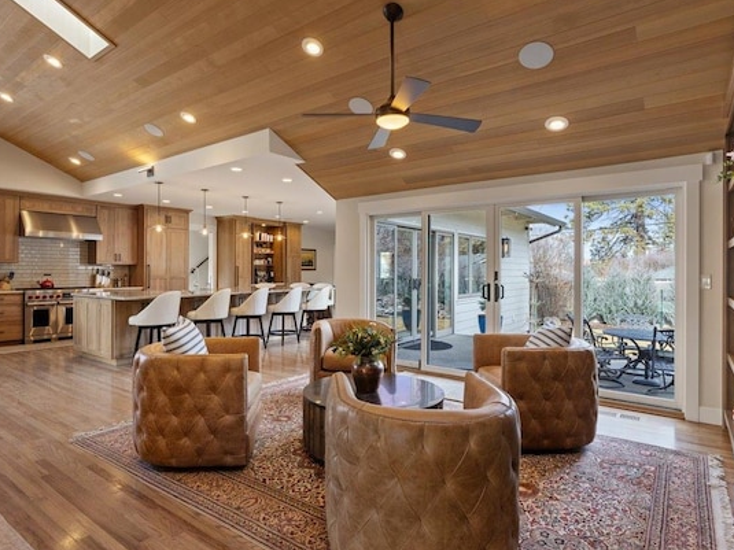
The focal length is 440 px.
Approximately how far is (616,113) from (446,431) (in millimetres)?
3242

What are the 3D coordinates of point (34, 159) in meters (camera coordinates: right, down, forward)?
(-5.76, -2.00, 7.58)

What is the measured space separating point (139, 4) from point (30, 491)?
3646 millimetres

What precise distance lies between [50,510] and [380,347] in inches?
78.8

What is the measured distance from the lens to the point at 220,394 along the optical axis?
2.64 m

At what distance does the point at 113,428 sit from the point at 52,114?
16.3 ft

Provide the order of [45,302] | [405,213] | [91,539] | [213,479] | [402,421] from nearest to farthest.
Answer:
[402,421] < [91,539] < [213,479] < [405,213] < [45,302]

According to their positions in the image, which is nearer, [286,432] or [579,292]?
[286,432]

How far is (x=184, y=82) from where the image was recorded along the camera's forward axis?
14.8 feet

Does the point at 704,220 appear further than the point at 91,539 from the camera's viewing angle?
Yes

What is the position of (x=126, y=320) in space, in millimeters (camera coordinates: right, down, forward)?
(-3287, 621, 6000)

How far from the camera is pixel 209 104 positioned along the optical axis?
15.4 ft

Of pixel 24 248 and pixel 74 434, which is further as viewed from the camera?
pixel 24 248

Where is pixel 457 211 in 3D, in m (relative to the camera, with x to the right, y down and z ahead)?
(1.08, -0.75, 5.33)

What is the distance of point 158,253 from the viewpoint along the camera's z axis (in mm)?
9124

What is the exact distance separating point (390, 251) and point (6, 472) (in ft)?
14.6

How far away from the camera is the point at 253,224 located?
11038 millimetres

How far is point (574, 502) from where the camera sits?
242 cm

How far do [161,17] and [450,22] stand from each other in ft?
7.98

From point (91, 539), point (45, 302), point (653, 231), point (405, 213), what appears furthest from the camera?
point (45, 302)

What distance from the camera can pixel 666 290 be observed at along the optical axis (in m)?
4.14

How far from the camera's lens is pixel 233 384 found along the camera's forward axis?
2650 mm

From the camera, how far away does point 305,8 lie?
3.26 m
